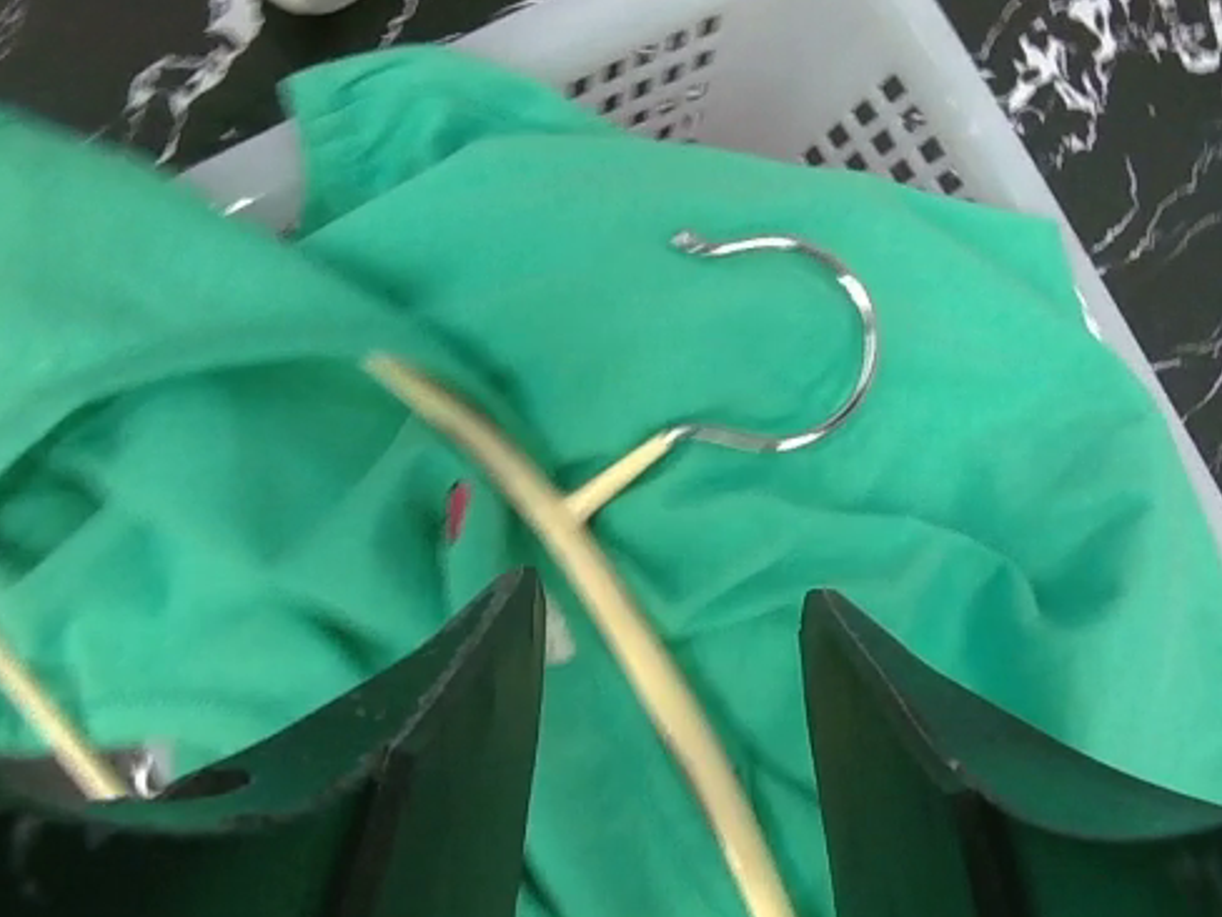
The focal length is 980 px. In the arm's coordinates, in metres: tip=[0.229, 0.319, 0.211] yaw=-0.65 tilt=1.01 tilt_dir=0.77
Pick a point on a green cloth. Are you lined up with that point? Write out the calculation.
Green cloth: at (128, 424)
Spot straight below the gripper: (608, 610)
Error right in the picture ≈ -0.094 m
Error up in the picture ≈ 0.038 m
Picture right, in the arm's axes = (cos(yaw), sin(yaw)) = (cos(-0.65), sin(-0.65)) = (0.796, -0.605)
Picture up, in the arm's axes = (-sin(yaw), cos(yaw)) = (0.605, 0.796)
Move = error right × picture right + error up × picture up = -0.094 × (0.796, -0.605) + 0.038 × (0.605, 0.796) = (-0.052, 0.087) m
New position = tip + move = (0.229, 0.319) + (-0.052, 0.087) = (0.177, 0.406) m
Distance to move = √((-0.052)² + 0.087²) = 0.101 m
Lined up (within 0.02 m)? 0.101 ≥ 0.02, so no
